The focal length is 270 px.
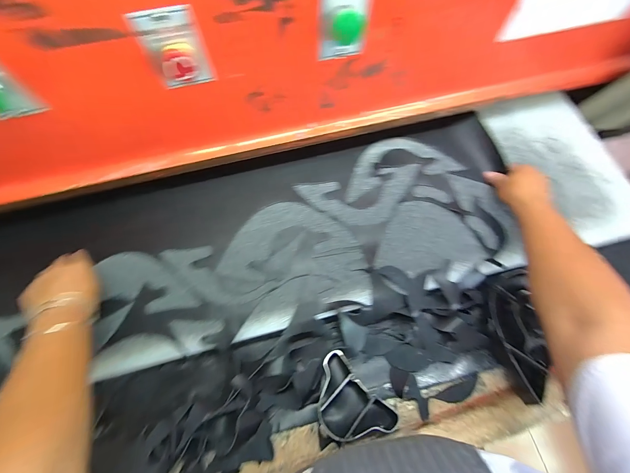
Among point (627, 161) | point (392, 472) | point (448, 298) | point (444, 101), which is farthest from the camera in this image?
point (627, 161)

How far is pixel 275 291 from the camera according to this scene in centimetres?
46.5

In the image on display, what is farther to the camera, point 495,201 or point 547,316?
point 495,201

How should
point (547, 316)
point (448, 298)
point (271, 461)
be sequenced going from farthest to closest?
point (448, 298), point (271, 461), point (547, 316)

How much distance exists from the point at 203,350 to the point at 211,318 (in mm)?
48

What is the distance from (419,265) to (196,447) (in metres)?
0.444

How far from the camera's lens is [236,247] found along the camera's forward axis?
497 millimetres

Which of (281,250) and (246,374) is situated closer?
(246,374)

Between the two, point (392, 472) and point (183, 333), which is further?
point (183, 333)

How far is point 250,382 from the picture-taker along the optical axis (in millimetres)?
419

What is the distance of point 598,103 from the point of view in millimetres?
602

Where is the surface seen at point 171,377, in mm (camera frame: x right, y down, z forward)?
(-236, 230, 438)

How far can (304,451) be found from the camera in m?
0.399

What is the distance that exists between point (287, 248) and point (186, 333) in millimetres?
216

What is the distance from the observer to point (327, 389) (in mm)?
409

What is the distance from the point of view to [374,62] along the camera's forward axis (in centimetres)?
40.6

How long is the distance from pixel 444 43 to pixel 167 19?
0.392m

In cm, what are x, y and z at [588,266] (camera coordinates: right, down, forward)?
(33.7, 3.6, 32.9)

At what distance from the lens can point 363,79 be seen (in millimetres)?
431

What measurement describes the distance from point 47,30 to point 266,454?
573 millimetres

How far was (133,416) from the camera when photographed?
41.2 cm

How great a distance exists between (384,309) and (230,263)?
28.3 centimetres

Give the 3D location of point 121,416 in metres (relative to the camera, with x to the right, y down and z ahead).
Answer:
(-0.299, 0.278, 0.413)
